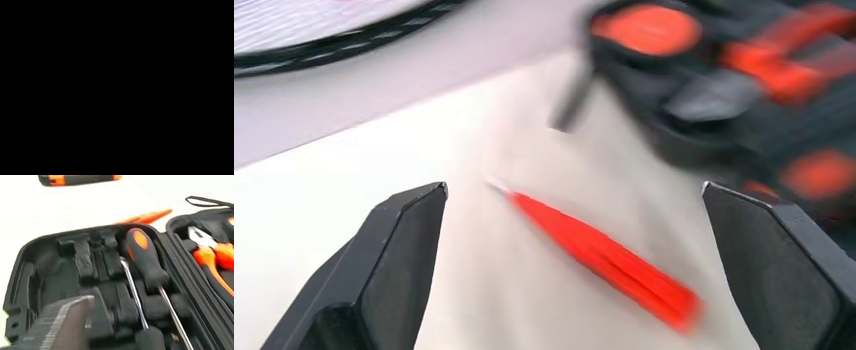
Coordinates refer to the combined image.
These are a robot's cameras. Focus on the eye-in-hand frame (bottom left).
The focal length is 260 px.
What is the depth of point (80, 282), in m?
0.243
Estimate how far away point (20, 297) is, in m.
0.203
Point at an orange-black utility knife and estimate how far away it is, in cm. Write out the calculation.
Pixel: (78, 177)
Opposite edges: (39, 179), (121, 175)
Apparent span = √((121 - 39)² + (179 - 175)²) = 82 px
Actual span ≈ 14.1 cm
Depth = focal length × actual span / apparent span = 260 × 14.1 / 82 = 44.7 cm
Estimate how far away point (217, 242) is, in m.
0.272
